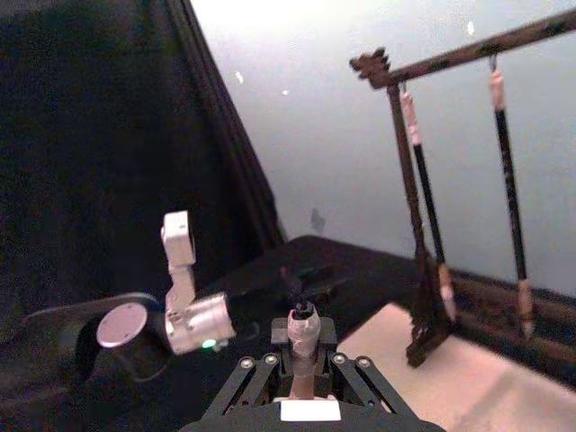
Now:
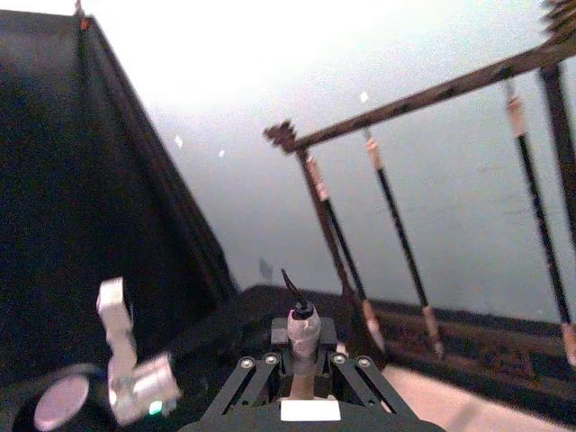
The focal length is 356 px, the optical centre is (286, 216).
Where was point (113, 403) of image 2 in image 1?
[170, 333]
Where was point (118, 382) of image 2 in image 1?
[175, 314]
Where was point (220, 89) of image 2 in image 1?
[291, 18]
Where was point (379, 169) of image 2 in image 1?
[499, 110]
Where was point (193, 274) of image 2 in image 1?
[241, 218]
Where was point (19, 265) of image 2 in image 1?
[80, 190]
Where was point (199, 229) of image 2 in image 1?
[252, 173]
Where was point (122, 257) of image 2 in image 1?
[175, 194]
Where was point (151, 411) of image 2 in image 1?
[204, 345]
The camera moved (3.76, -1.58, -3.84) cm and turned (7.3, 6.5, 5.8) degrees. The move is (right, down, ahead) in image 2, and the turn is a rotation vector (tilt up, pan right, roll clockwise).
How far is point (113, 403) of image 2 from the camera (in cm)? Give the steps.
In image 1: (170, 333)
Lens distortion: small
Without the rotation = (170, 333) rotated by (-7.3, -6.5, -5.8) degrees = (132, 407)
Shift in x = 132 - 113 = 19 px
Pixels from centre = 132 - 286 = -154 px
Depth = (focal length × move right - pixels from centre × move ahead) / shift = (356 × 3.76 - (-154) × (-3.84)) / 19 = (1338.56 - 591.36) / 19 = 747.2 / 19 = 39.3 cm
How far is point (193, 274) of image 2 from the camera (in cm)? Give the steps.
In image 1: (241, 218)
Lens distortion: small
Without the rotation = (241, 218) rotated by (-7.3, -6.5, -5.8) degrees = (201, 271)
Shift in x = 201 - 193 = 8 px, too small to triangulate
Estimated depth ≈ 107.6 cm
